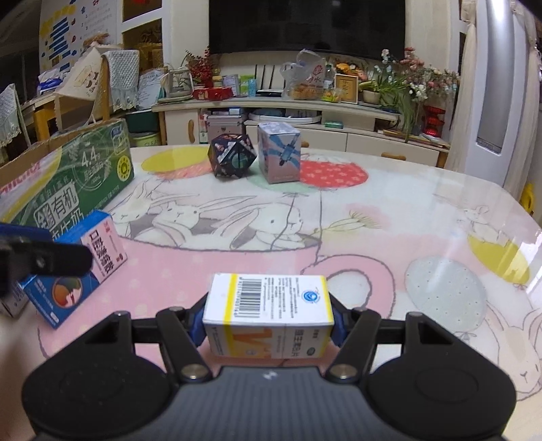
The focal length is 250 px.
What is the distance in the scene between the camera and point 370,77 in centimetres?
109.7

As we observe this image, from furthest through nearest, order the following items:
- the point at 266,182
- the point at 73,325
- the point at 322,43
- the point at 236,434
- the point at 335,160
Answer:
the point at 322,43, the point at 335,160, the point at 266,182, the point at 73,325, the point at 236,434

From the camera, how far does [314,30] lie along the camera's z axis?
0.989 meters

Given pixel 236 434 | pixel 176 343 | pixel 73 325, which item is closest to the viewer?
pixel 236 434

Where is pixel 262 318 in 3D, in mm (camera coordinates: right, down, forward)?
(-3, 31, 94)

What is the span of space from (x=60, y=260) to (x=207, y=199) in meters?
0.194

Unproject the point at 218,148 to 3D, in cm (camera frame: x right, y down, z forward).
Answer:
(-6.4, -11.1, 29.5)

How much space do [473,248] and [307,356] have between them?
22.5 centimetres

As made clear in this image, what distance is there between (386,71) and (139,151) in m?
1.267

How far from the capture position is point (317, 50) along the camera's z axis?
106.1 cm

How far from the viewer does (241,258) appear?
0.663ft

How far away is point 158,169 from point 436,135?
144.6cm

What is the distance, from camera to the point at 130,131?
53.17 inches

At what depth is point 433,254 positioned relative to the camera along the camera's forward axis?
0.653ft

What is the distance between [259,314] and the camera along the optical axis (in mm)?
95

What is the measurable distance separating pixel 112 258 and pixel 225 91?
1.190 m

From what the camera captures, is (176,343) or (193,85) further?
(193,85)

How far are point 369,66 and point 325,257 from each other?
1395mm

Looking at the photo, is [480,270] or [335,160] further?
[335,160]

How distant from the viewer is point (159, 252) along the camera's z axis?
8.14 inches

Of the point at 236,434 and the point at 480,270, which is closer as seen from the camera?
the point at 236,434

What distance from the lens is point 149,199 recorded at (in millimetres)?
285

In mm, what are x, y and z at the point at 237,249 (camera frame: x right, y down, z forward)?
(-27, 10, 211)
